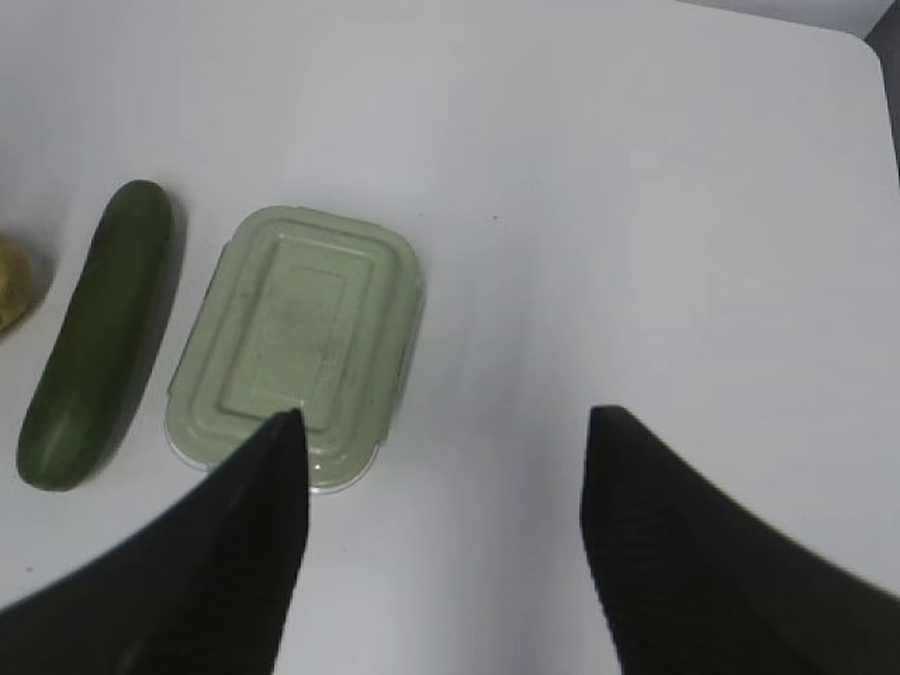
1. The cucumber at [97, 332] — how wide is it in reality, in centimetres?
Best guess: 5.0 centimetres.
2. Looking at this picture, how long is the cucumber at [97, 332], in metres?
Best guess, 0.172 metres.
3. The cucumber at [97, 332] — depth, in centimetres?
Depth: 35.3 centimetres.
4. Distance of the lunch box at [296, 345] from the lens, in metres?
The lunch box at [296, 345] sits about 0.343 metres away.
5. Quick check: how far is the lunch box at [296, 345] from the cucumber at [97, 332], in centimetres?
10.3 centimetres
